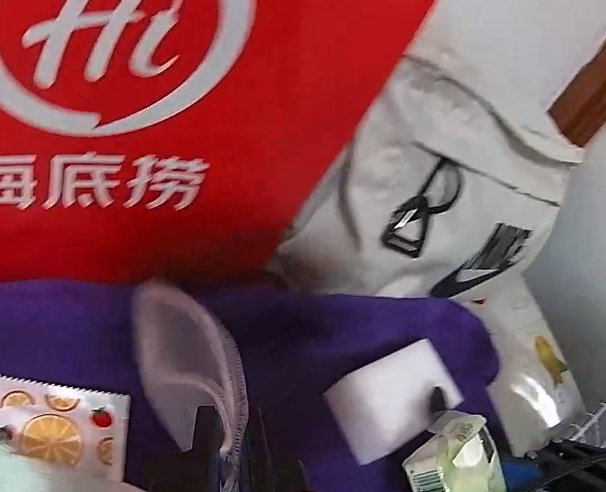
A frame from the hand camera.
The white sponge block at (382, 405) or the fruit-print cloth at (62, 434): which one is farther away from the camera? the white sponge block
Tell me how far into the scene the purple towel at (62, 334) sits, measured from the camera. 6.7 inches
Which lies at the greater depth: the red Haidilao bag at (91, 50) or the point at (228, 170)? the point at (228, 170)
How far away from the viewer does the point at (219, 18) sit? 4.8 inches
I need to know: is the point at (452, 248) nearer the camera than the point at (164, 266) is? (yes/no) no
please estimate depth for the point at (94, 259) 7.2 inches
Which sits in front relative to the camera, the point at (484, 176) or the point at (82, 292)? the point at (82, 292)
